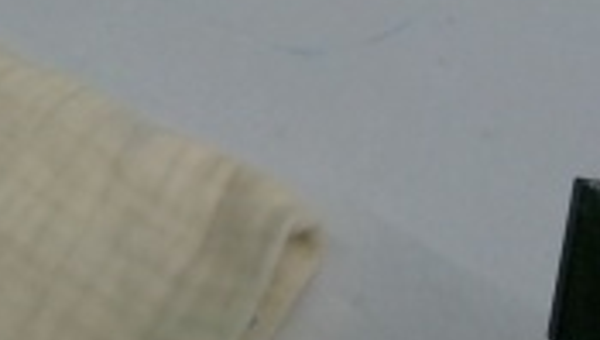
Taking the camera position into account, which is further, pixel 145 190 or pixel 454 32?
pixel 454 32

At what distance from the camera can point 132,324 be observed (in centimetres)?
15.5

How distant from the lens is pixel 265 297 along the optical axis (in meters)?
0.161

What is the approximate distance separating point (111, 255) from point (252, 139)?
0.150 feet

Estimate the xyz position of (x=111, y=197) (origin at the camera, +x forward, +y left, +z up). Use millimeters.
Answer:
(173, 45, -7)

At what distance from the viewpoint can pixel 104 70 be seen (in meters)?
0.197

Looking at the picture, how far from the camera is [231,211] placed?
0.173 meters

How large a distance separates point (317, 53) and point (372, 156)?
0.036m

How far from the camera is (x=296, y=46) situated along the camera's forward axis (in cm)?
20.4

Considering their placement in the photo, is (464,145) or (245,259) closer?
(245,259)

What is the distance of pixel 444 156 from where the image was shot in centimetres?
18.6

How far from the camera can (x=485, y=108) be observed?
7.67 inches

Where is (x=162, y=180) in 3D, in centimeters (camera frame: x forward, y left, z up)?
(17.7, 3.3, -0.2)

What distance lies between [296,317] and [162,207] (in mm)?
41

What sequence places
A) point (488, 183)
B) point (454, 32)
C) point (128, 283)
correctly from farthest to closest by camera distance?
point (454, 32) > point (488, 183) > point (128, 283)

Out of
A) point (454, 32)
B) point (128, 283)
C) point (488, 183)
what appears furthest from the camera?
point (454, 32)

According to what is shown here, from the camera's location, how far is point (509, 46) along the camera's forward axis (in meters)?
0.208

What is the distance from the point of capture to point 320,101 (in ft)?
0.636

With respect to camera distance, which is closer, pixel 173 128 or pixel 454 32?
pixel 173 128

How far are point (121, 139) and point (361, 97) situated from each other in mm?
62

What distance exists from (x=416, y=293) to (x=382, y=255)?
1.1 cm

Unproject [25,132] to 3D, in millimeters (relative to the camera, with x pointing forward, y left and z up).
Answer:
(183, 70, 10)

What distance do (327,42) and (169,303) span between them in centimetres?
8.6
